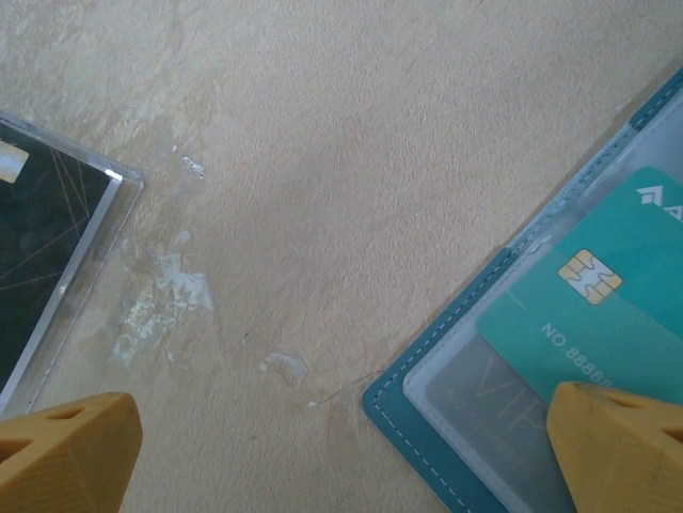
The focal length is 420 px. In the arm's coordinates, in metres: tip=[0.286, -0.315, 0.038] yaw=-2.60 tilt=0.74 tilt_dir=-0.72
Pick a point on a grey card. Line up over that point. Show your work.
Grey card: pixel (491, 390)
Spot straight below the gripper: (361, 397)
Offset right in the image ≈ 0.033 m
Offset up in the image ≈ 0.003 m
Image right, in the arm's axes = (cos(yaw), sin(yaw)) = (cos(-2.60), sin(-2.60)) = (-0.857, -0.516)
Image up, in the arm's axes = (-sin(yaw), cos(yaw)) = (0.516, -0.857)
Move = offset right × image right + offset up × image up = 0.033 × (-0.857, -0.516) + 0.003 × (0.516, -0.857) = (-0.027, -0.020) m
New position = tip + move = (0.286, -0.315) + (-0.027, -0.020) = (0.259, -0.335) m
Distance to move = √((-0.027)² + (-0.020)²) = 0.034 m
Lined up to begin with (within 0.02 m)? 0.034 ≥ 0.02, so no
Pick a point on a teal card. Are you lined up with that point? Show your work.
Teal card: pixel (619, 299)
Spot straight below the gripper: (361, 397)
Offset right in the image ≈ 0.062 m
Offset up in the image ≈ 0.023 m
Image right, in the arm's axes = (cos(yaw), sin(yaw)) = (cos(-2.60), sin(-2.60)) = (-0.857, -0.516)
Image up, in the arm's axes = (-sin(yaw), cos(yaw)) = (0.516, -0.857)
Move = offset right × image right + offset up × image up = 0.062 × (-0.857, -0.516) + 0.023 × (0.516, -0.857) = (-0.041, -0.052) m
New position = tip + move = (0.286, -0.315) + (-0.041, -0.052) = (0.245, -0.367) m
Distance to move = √((-0.041)² + (-0.052)²) = 0.066 m
Lined up (within 0.02 m)? 0.066 ≥ 0.02, so no
